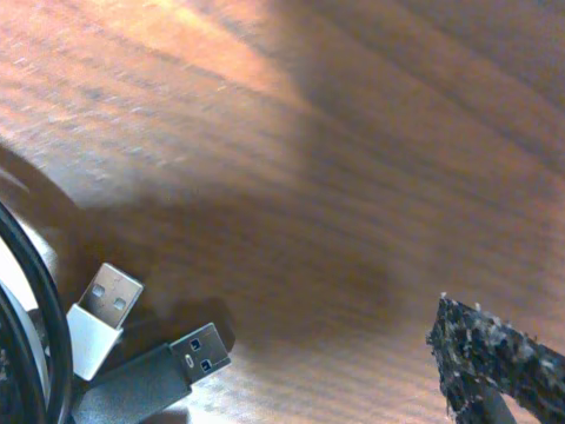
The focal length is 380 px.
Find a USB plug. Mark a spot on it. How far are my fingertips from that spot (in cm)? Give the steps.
Where the fingertips would meet: at (232, 350), depth ~ 9.5 cm
USB plug: at (97, 316), depth ~ 9.4 cm
Forward = object depth - fingertip depth = 9.4 - 9.5 = -0.1 cm
Right of the fingertips ~ -3.3 cm
Down from the fingertips ~ -0.9 cm
Total distance = sqrt(forward**2 + right**2 + down**2) = sqrt((-0.1)**2 + (-3.3)**2 + (-0.9)**2) = 3.4 cm
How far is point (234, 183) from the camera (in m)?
0.098
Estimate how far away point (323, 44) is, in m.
0.097
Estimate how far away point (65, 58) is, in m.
0.092
